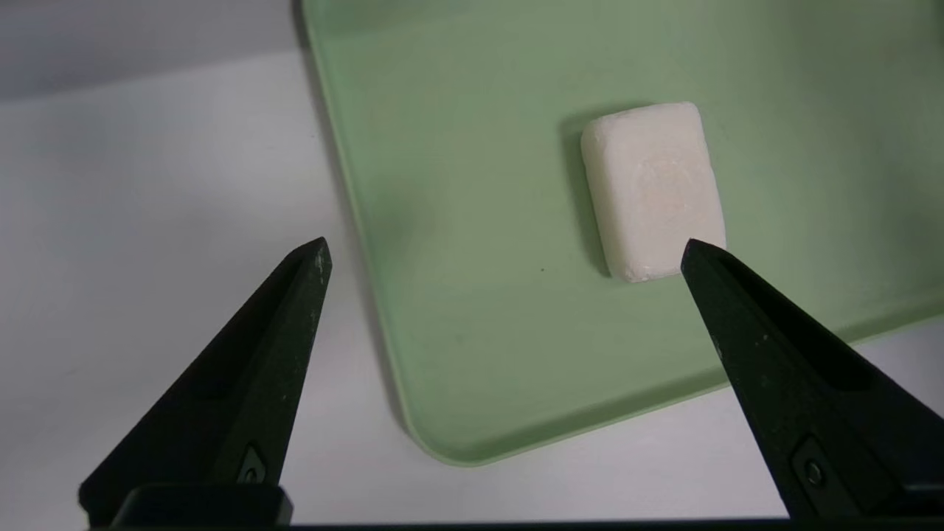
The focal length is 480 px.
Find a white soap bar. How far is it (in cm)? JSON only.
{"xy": [653, 191], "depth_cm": 23.6}
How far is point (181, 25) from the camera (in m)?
0.232
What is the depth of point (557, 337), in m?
0.256
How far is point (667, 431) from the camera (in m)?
0.267
